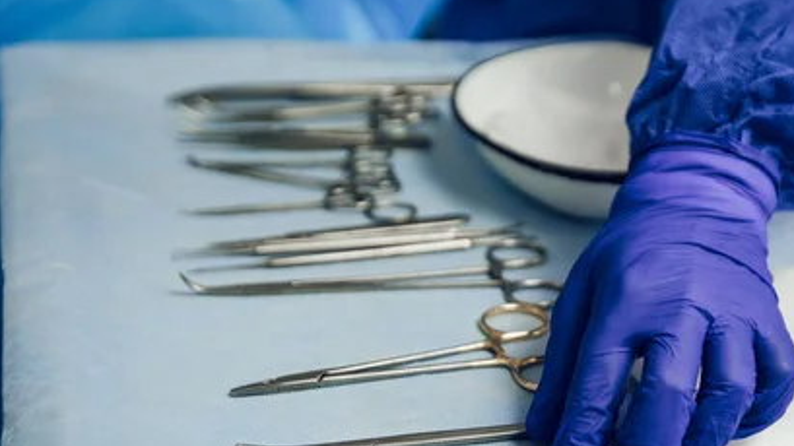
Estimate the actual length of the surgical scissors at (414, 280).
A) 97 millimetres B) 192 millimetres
B
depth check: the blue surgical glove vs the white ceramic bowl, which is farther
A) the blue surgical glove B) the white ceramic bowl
B
